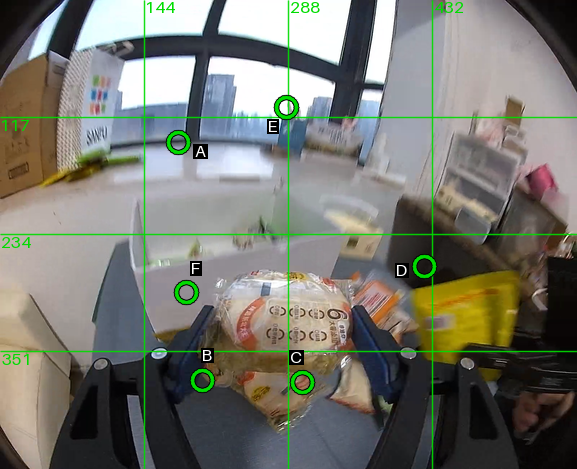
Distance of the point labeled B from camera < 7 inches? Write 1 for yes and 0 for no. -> 0
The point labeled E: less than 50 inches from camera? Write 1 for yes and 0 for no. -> 1
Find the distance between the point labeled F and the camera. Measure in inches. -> Depth: 8.7 inches.
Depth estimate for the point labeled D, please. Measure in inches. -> Approximately 45.5 inches.
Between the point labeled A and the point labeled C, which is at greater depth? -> I'd go with the point labeled A.
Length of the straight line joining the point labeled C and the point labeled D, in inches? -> Around 49.3 inches.
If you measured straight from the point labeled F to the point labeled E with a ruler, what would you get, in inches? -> It's about 36.4 inches.
